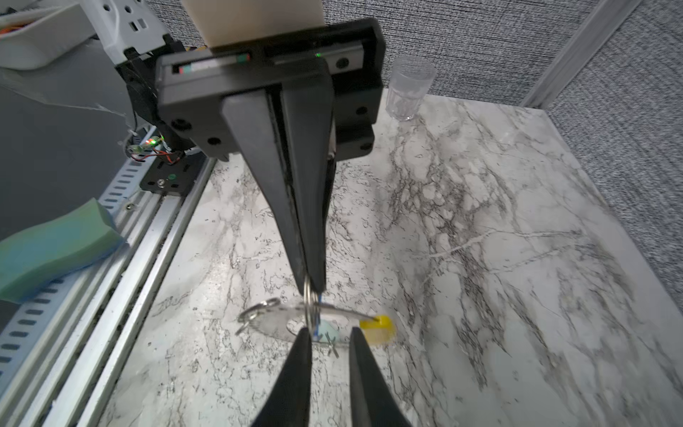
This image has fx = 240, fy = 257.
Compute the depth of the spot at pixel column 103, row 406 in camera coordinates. Depth: 9.2 in.
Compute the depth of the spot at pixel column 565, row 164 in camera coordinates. Depth: 19.0 in.
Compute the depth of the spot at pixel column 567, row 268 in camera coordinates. Depth: 14.0 in.
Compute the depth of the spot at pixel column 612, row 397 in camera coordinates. Depth: 10.7 in.
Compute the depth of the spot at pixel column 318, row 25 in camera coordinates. Depth: 4.4 in.
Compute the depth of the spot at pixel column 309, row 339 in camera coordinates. Depth: 3.4 in.
